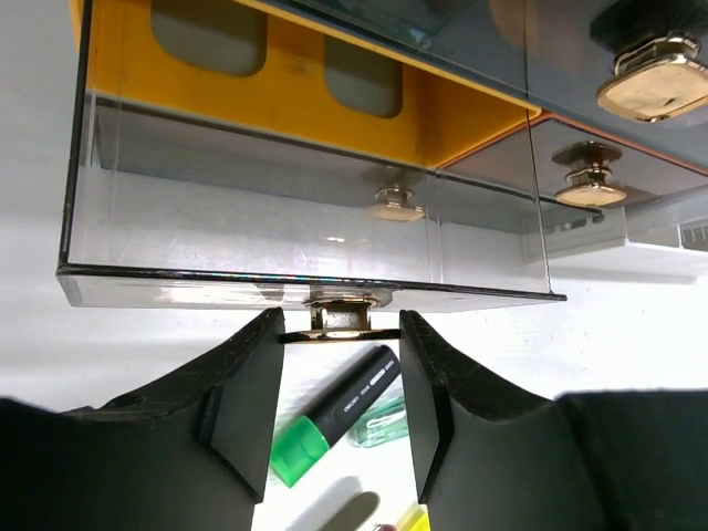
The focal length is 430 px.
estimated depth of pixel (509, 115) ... 188 millimeters.
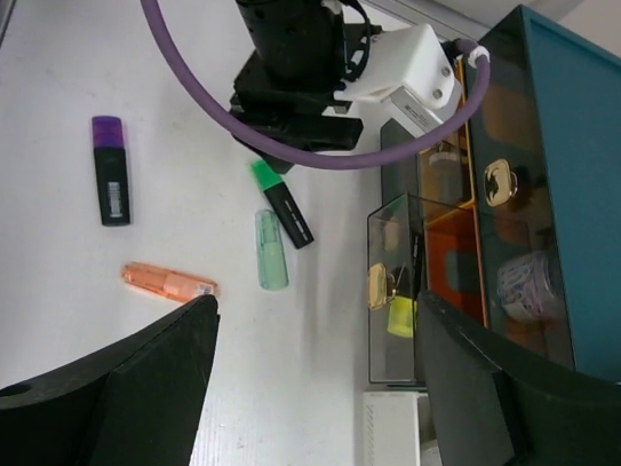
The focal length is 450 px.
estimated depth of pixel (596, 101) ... 409 millimeters.
